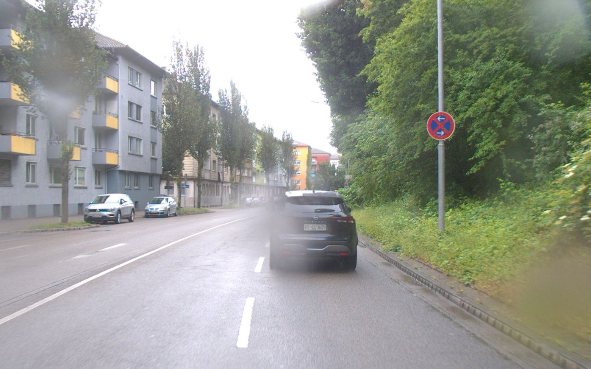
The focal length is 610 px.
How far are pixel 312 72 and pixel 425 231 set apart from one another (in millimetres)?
34476

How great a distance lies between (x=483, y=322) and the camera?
7.68 m

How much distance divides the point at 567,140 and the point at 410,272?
6065 mm

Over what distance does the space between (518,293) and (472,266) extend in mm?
2382

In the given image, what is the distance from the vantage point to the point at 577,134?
1510 centimetres

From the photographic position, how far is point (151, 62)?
52004 millimetres

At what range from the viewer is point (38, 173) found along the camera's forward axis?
37.2 metres

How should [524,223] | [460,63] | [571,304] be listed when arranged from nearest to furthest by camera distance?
[571,304] → [524,223] → [460,63]

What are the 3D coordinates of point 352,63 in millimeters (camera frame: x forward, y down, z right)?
(43435, -8142, 4042)

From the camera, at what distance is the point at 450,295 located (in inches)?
373

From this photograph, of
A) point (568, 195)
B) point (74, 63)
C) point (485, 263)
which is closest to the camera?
point (568, 195)

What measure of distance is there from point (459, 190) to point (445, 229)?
332 inches

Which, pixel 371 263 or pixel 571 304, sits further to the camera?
pixel 371 263

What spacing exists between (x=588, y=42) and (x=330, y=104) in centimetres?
2972

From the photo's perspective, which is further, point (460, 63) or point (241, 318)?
point (460, 63)

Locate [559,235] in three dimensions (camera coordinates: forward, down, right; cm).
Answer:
(939, 74, 400)

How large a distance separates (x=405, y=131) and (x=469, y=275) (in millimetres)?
9477

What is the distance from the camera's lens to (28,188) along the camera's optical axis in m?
35.9

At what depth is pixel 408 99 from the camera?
19.3 m

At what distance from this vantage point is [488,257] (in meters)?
10.9

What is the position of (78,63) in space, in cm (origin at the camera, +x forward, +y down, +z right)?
(2813, -534, -1003)

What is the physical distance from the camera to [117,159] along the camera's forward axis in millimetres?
47408

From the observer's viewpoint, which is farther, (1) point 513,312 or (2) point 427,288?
(2) point 427,288
